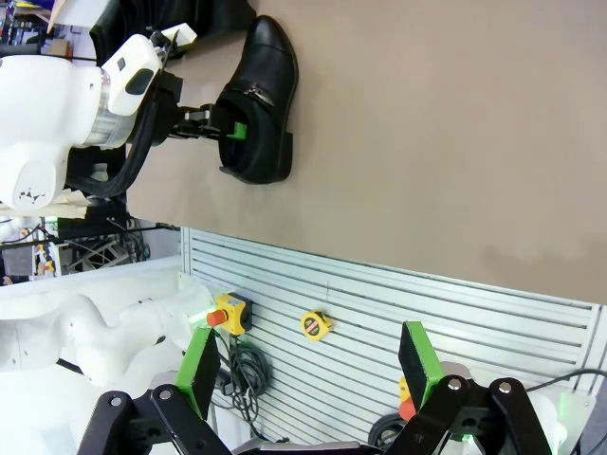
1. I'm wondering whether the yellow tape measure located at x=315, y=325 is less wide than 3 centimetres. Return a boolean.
false
